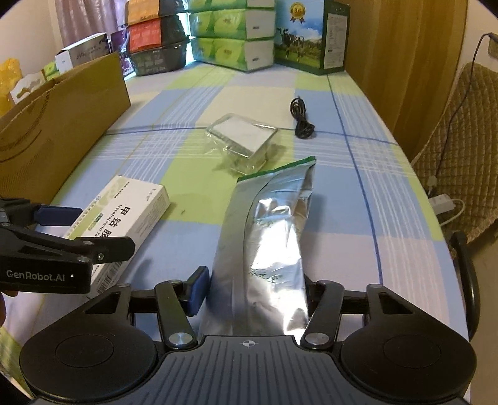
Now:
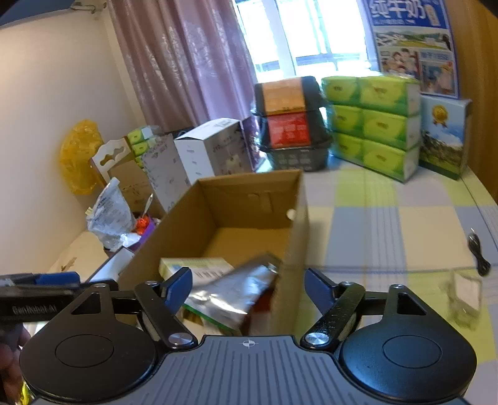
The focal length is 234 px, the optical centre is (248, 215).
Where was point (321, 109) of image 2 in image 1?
[180, 16]
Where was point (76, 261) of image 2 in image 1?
out of view
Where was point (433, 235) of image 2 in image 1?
[247, 103]
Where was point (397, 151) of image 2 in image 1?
[239, 42]
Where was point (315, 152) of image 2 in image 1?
[166, 52]
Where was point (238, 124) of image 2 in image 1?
[104, 35]
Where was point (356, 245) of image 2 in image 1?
[157, 112]
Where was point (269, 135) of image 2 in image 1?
[129, 42]
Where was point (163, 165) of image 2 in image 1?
hidden
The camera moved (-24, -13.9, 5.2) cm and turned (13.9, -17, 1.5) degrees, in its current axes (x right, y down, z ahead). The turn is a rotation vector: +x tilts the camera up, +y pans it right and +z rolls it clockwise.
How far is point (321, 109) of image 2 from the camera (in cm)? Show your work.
In image 1: (180, 16)
Lens distortion: too large to triangulate
Depth by eye ~ 55.0 cm
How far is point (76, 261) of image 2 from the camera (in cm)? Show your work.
In image 1: out of view, so can't triangulate
Depth by eye ~ 109.8 cm
